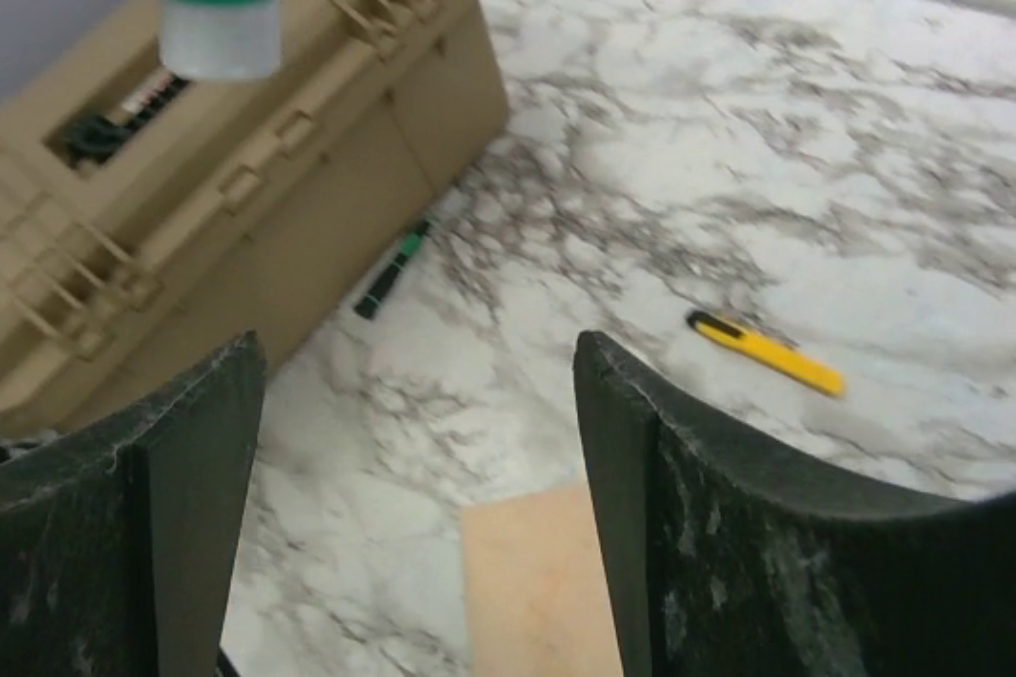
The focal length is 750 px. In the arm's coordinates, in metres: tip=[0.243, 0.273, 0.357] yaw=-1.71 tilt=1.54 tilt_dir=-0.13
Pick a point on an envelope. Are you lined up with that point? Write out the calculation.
Envelope: at (546, 601)
Going straight down, the gripper lands at: (638, 661)
Offset right in the picture ≈ -0.047 m
Offset up in the picture ≈ 0.035 m
Picture right, in the arm's axes = (cos(yaw), sin(yaw)) = (cos(-1.71), sin(-1.71)) = (-0.139, -0.990)
Picture up, in the arm's axes = (-sin(yaw), cos(yaw)) = (0.990, -0.139)
Move = offset right × picture right + offset up × picture up = -0.047 × (-0.139, -0.990) + 0.035 × (0.990, -0.139) = (0.041, 0.042) m
Goal = tip + move = (0.243, 0.273) + (0.041, 0.042) = (0.284, 0.315) m
Distance to move = √(0.041² + 0.042²) = 0.059 m
Lined up (within 0.02 m)? 0.059 ≥ 0.02, so no
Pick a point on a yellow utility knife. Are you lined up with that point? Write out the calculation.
Yellow utility knife: at (765, 351)
Going straight down, the gripper lands at: (638, 661)
Offset right in the picture ≈ 0.108 m
Offset up in the picture ≈ 0.165 m
Picture right, in the arm's axes = (cos(yaw), sin(yaw)) = (cos(-1.71), sin(-1.71)) = (-0.139, -0.990)
Picture up, in the arm's axes = (-sin(yaw), cos(yaw)) = (0.990, -0.139)
Move = offset right × picture right + offset up × picture up = 0.108 × (-0.139, -0.990) + 0.165 × (0.990, -0.139) = (0.148, -0.130) m
Goal = tip + move = (0.243, 0.273) + (0.148, -0.130) = (0.391, 0.143) m
Distance to move = √(0.148² + (-0.130)²) = 0.197 m
Lined up (within 0.02 m)? 0.197 ≥ 0.02, so no
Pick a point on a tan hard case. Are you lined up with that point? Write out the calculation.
Tan hard case: at (191, 172)
Going straight down, the gripper lands at: (638, 661)
Offset right in the picture ≈ -0.197 m
Offset up in the picture ≈ 0.240 m
Picture right, in the arm's axes = (cos(yaw), sin(yaw)) = (cos(-1.71), sin(-1.71)) = (-0.139, -0.990)
Picture up, in the arm's axes = (-sin(yaw), cos(yaw)) = (0.990, -0.139)
Move = offset right × picture right + offset up × picture up = -0.197 × (-0.139, -0.990) + 0.240 × (0.990, -0.139) = (0.265, 0.162) m
Goal = tip + move = (0.243, 0.273) + (0.265, 0.162) = (0.508, 0.435) m
Distance to move = √(0.265² + 0.162²) = 0.311 m
Lined up (within 0.02 m)? 0.311 ≥ 0.02, so no
